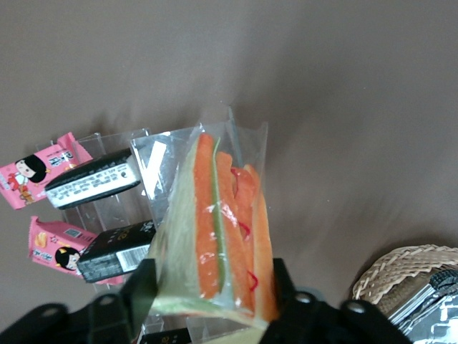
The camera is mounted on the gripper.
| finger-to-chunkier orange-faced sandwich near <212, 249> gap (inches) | 1.0 |
